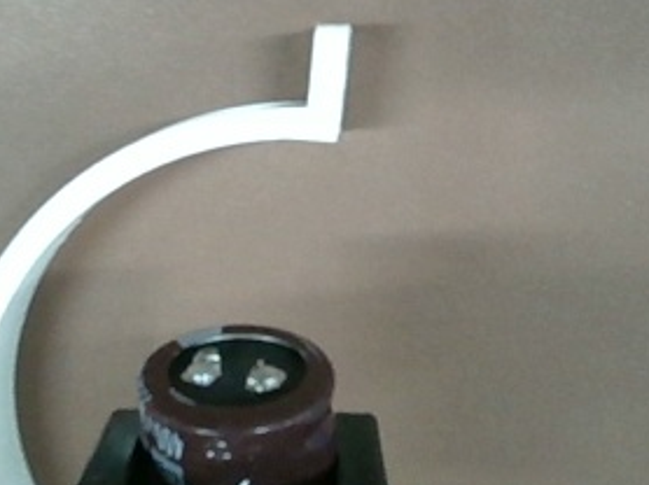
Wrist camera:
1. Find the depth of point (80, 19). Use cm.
21.5 centimeters
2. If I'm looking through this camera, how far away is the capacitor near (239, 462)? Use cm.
13.1 centimeters
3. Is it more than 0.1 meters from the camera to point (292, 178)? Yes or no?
yes
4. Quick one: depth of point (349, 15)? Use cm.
21.2 centimeters
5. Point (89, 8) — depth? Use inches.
8.4 inches
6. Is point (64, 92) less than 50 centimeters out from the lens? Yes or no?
yes
